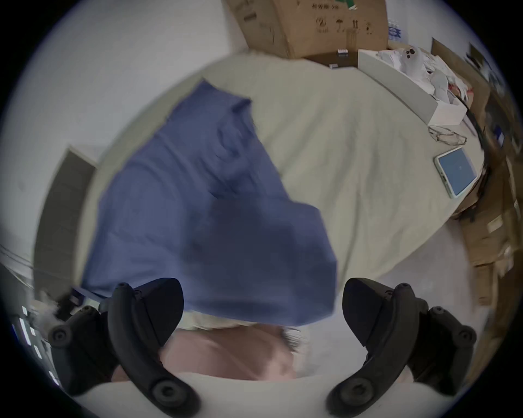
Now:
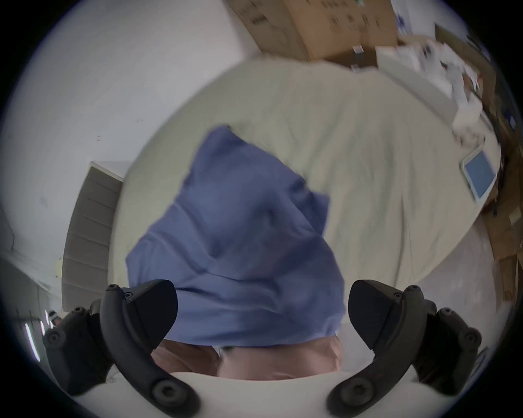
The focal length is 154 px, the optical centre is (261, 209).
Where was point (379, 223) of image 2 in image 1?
[330, 209]
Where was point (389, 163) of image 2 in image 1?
[349, 147]
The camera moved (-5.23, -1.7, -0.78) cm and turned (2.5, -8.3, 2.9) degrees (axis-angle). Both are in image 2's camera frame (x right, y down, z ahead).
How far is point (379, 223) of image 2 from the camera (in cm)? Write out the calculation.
Same point in image 1: (330, 209)
Lens distortion: too large to triangulate
Depth ≈ 17.1 cm
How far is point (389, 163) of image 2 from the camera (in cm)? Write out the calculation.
Same point in image 1: (349, 147)
Lens distortion: too large to triangulate
Depth ≈ 18.3 cm
